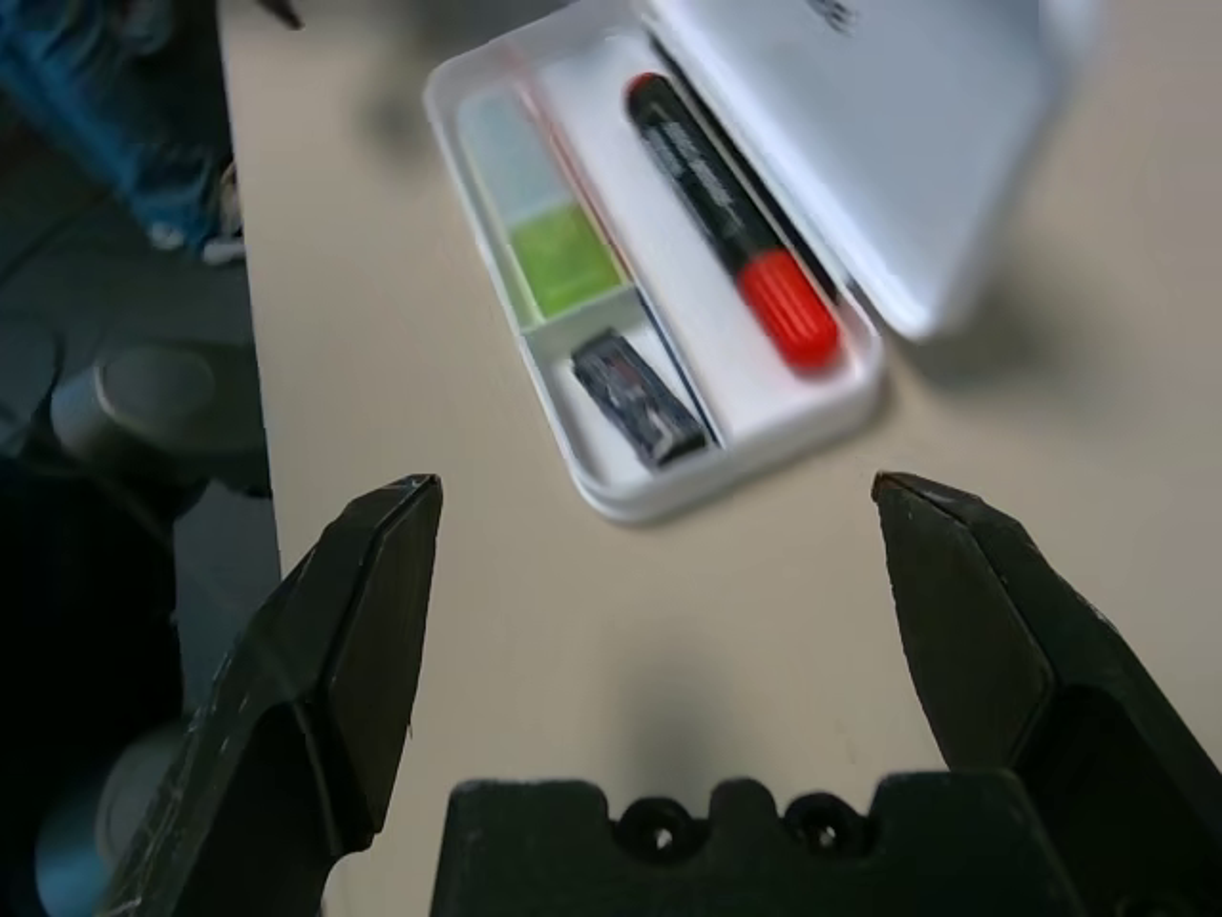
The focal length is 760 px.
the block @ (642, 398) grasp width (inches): 0.7
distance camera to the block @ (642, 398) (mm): 199
